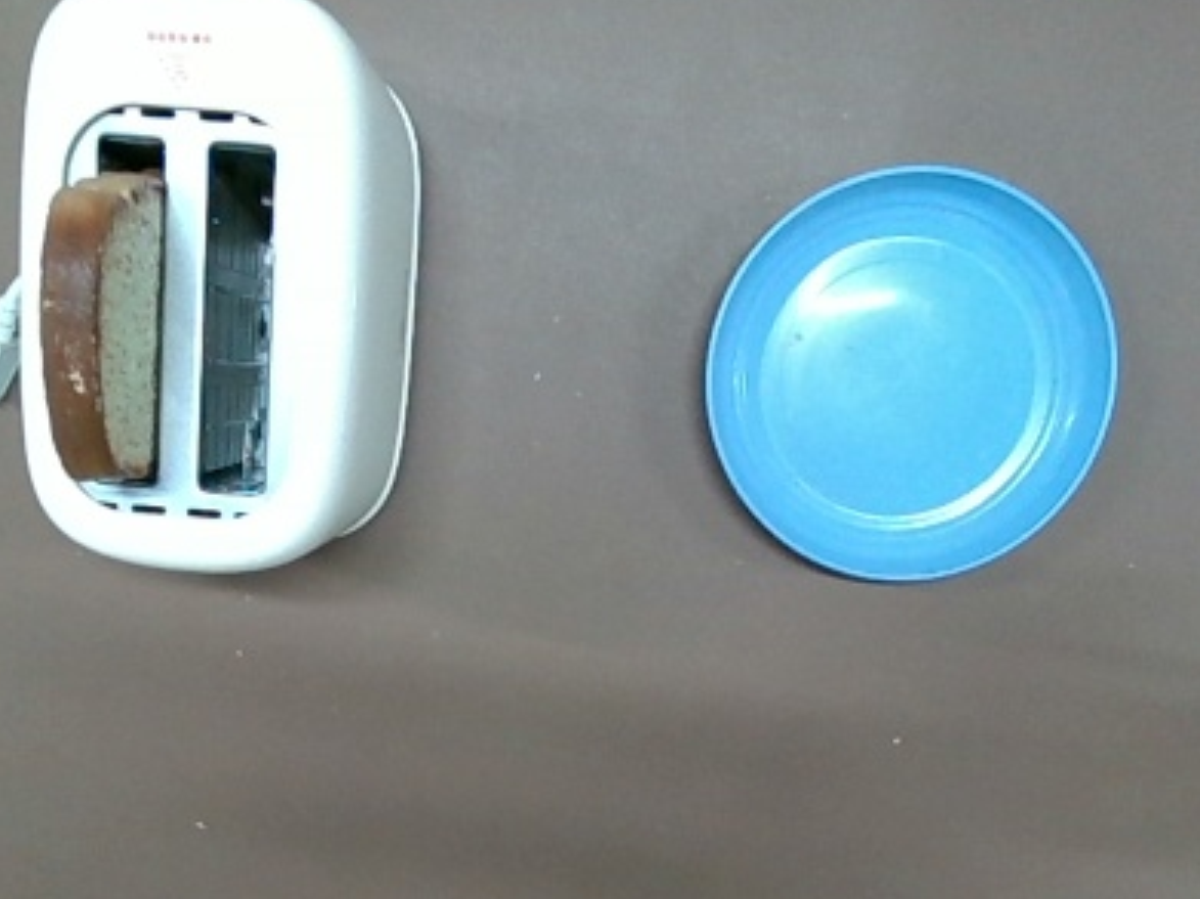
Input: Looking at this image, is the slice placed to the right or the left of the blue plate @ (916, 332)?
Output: left
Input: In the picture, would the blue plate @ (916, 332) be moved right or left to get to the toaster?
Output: left
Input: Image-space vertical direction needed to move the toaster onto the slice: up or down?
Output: down
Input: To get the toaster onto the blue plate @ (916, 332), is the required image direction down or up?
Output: down
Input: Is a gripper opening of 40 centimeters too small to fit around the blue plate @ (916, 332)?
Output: no
